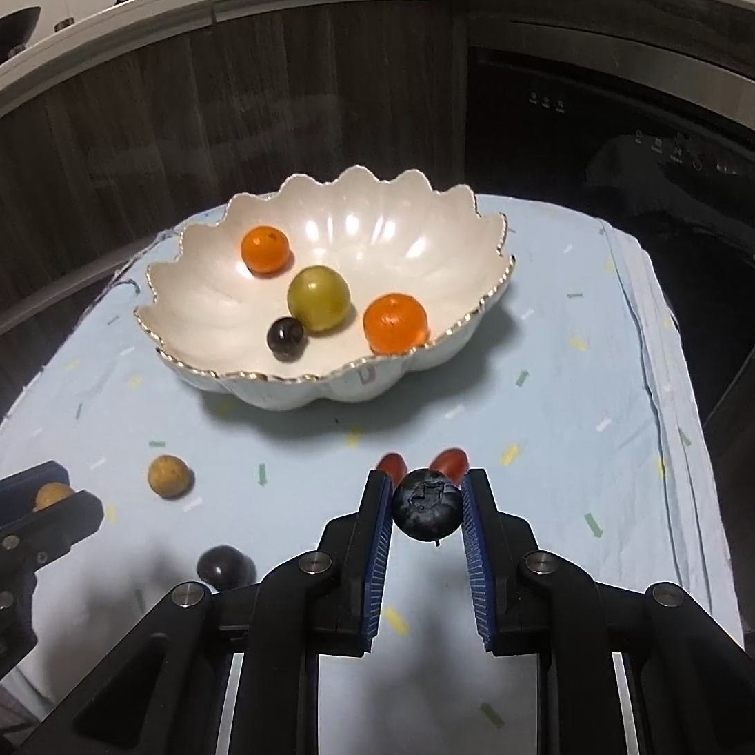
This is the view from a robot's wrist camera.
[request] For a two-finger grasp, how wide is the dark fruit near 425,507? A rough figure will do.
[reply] 2 centimetres
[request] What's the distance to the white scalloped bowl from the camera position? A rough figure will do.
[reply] Depth: 37 centimetres.
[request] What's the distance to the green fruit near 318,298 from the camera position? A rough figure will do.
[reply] The camera is 29 centimetres from the green fruit near 318,298.
